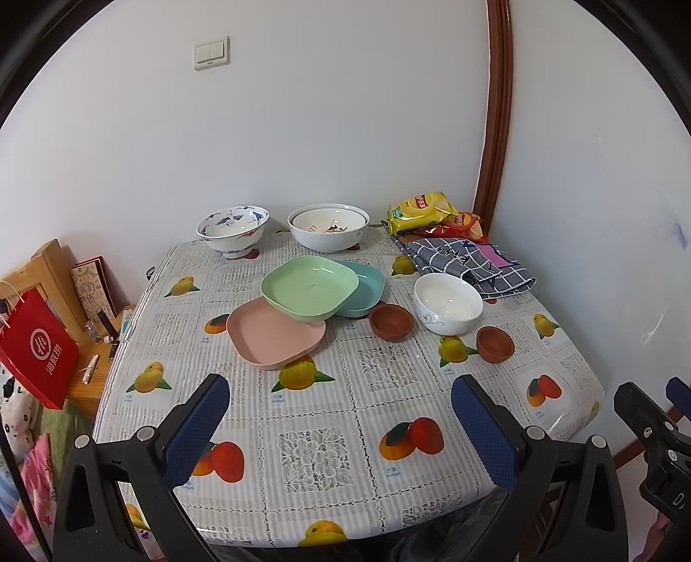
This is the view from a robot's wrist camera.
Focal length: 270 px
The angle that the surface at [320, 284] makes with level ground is 16°.
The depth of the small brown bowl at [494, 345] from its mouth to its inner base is 0.8 inches.
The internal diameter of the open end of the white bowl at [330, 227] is 7.3 inches.
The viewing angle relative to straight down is 54°.
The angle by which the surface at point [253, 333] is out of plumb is 85°.
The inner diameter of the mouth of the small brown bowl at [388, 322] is 2.4 inches.
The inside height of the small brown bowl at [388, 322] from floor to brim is 0.8 inches.
